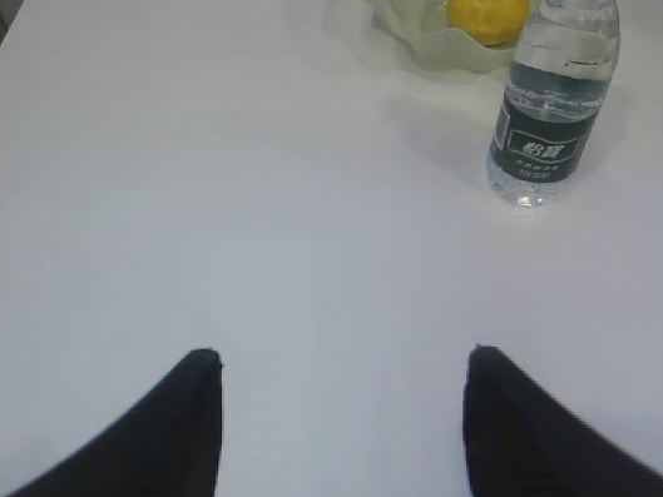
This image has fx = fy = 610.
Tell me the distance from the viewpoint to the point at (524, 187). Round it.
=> Estimated at 16 in.
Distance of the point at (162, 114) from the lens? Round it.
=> It's roughly 20 in from the lens.
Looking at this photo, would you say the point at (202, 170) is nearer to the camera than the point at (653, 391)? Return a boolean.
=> false
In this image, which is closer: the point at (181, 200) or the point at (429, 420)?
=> The point at (429, 420).
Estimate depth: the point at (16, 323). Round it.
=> 15 in or so.
